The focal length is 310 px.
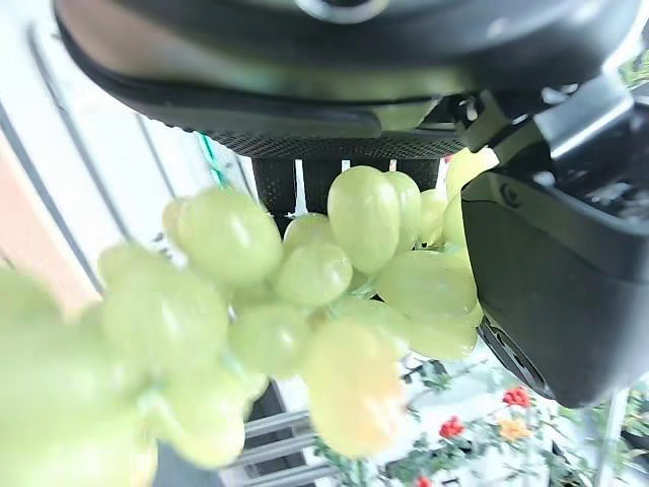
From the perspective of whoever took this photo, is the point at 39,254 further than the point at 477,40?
Yes

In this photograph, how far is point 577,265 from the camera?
0.055 metres

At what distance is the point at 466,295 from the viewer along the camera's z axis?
81 millimetres

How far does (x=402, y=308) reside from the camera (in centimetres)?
8.7

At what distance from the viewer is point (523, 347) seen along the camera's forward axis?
74mm

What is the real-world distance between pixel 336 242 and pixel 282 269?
0.054ft

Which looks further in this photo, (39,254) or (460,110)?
(39,254)

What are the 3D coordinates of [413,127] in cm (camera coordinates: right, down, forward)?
(1.6, -2.9, 7.2)

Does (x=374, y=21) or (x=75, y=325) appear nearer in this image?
(x=374, y=21)

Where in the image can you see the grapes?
(303,295)

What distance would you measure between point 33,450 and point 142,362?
0.029 m

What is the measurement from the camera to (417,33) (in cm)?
4.7

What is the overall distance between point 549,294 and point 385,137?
51 millimetres

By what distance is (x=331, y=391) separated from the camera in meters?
0.077

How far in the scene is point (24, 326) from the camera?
0.221 feet

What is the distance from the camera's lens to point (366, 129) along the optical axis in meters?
0.063

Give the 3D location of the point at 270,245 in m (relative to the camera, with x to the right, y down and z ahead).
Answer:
(-0.018, -0.002, 0.078)

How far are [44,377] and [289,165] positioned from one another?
0.278 ft
